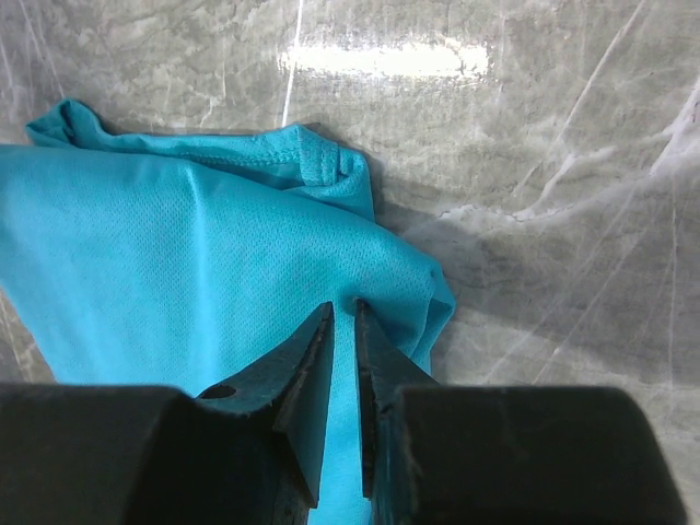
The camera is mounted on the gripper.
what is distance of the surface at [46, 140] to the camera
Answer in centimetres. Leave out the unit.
22.7

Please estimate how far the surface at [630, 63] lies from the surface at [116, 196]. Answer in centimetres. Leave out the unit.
18.4

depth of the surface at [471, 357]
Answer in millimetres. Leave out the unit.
161

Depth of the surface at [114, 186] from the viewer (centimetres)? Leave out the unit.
17.8

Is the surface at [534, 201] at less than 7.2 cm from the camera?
No.

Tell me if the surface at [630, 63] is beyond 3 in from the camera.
Yes.

